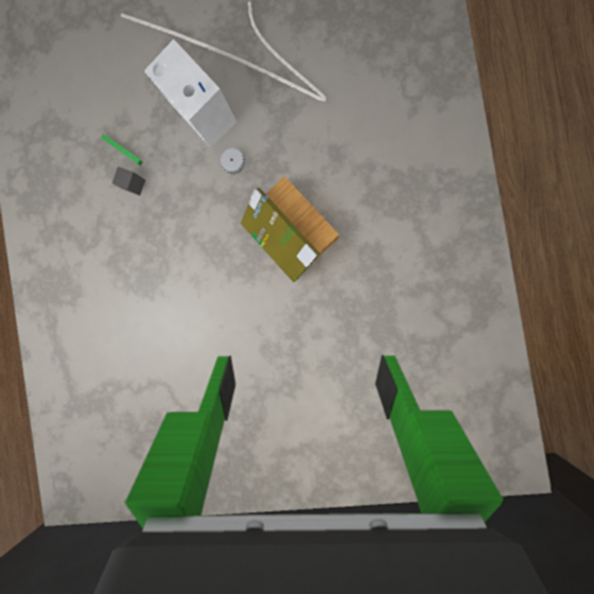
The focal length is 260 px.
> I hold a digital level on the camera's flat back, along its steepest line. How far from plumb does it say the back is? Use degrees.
83 deg
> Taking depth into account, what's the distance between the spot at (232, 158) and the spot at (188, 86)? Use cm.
10.8 centimetres
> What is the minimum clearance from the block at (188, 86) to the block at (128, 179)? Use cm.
12.3 centimetres
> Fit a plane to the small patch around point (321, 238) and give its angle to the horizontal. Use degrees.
0 deg
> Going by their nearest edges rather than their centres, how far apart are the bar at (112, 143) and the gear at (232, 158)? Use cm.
14.8 centimetres
